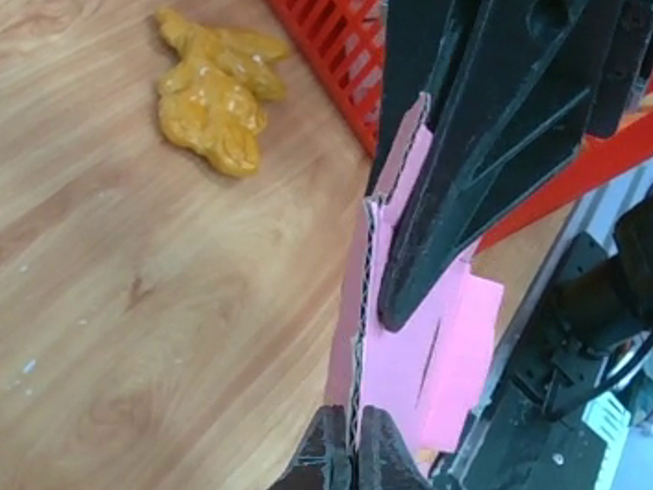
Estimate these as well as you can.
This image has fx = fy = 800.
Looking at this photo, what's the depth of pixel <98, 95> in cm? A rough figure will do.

50 cm

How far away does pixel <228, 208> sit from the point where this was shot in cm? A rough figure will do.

51 cm

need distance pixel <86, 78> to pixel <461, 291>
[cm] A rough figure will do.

31 cm

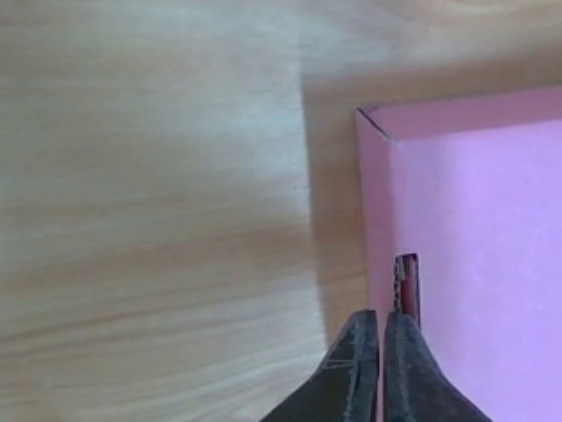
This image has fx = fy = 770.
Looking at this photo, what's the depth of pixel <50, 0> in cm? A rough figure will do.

13 cm

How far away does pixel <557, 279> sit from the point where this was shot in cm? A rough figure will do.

15 cm

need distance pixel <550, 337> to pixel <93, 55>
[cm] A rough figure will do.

10 cm

